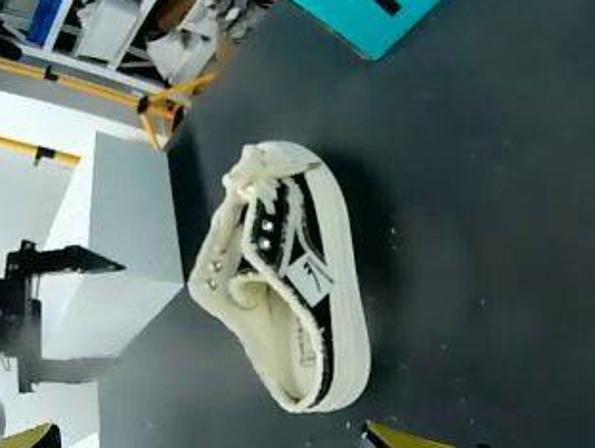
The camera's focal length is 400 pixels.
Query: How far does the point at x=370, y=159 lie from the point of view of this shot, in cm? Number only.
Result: 35.5
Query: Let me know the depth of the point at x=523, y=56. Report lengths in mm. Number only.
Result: 260
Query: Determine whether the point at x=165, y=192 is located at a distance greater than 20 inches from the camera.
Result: Yes
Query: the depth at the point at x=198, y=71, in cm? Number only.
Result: 242.2
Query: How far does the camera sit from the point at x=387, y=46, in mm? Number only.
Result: 362
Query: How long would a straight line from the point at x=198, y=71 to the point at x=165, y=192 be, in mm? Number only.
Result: 2051
